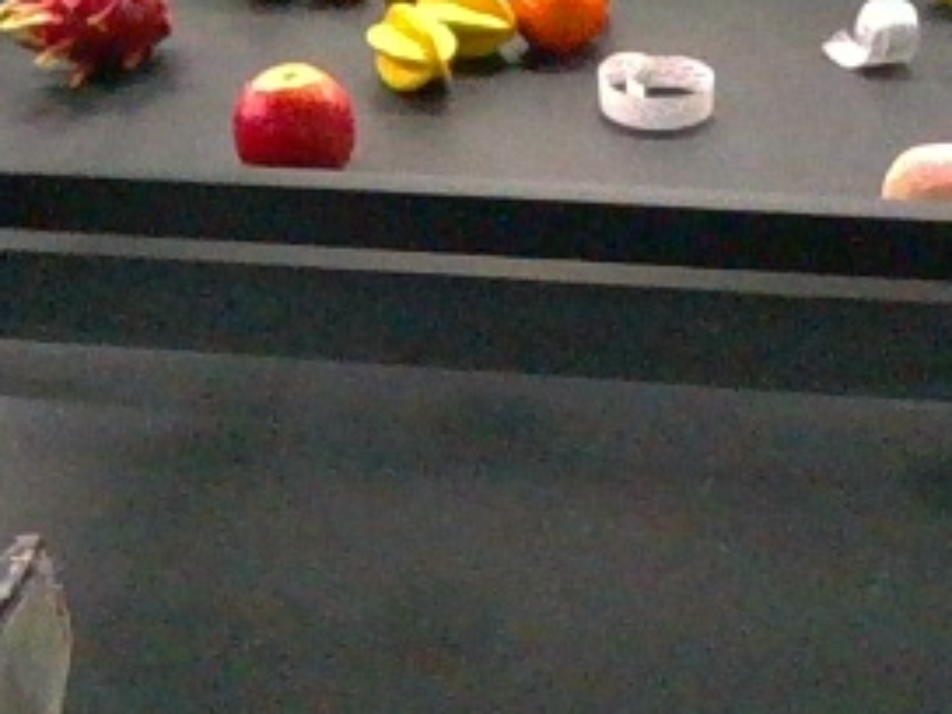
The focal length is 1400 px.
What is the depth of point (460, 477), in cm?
76.6
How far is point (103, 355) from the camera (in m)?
0.88
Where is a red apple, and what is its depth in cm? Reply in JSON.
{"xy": [292, 117], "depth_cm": 103.9}
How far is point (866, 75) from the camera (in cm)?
121.5
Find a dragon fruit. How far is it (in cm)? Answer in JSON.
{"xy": [96, 15], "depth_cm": 120.3}
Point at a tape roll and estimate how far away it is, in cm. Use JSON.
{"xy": [649, 92], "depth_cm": 116.4}
